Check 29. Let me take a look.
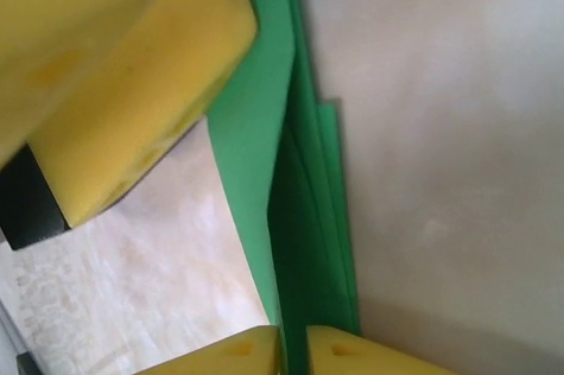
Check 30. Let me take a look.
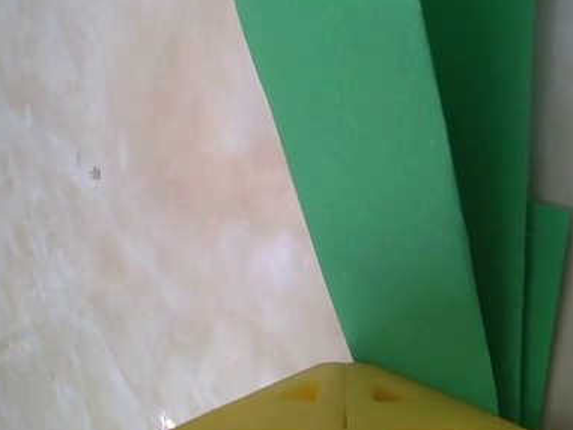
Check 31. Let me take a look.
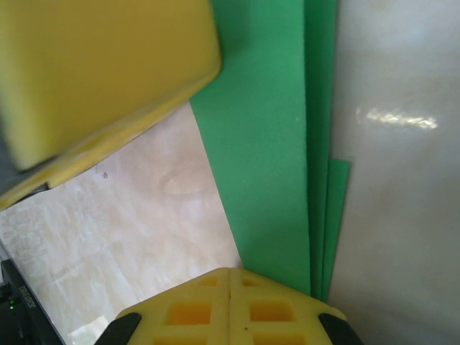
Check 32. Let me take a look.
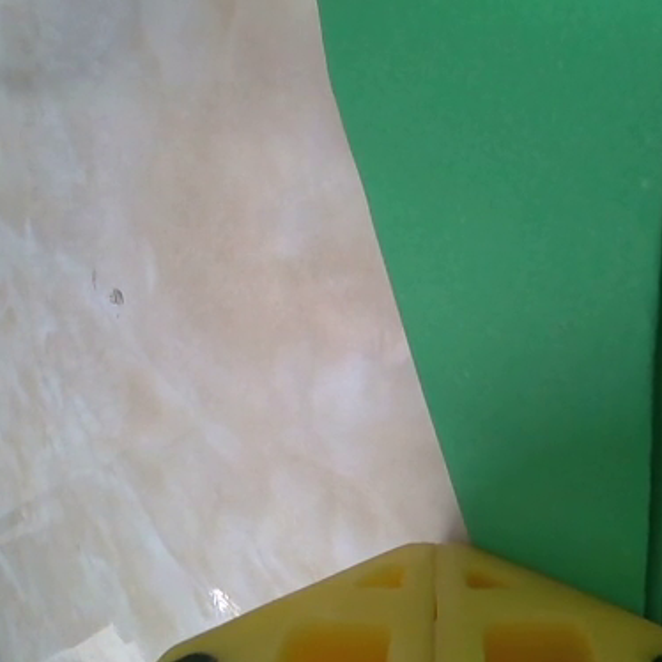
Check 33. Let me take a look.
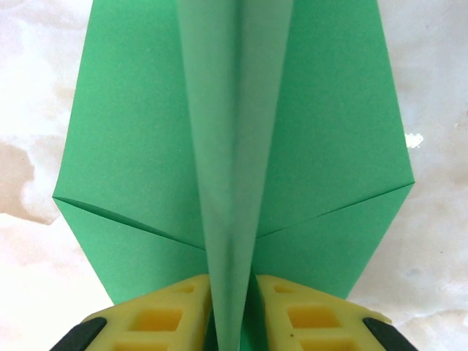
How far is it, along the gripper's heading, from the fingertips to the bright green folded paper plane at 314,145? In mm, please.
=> 6 mm
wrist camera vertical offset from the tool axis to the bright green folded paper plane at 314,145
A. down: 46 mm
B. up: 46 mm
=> B
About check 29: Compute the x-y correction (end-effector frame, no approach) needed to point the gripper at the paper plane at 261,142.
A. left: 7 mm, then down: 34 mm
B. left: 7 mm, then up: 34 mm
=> B
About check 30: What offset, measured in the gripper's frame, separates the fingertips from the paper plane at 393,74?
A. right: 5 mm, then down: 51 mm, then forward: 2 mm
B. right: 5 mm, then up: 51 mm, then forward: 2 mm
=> B
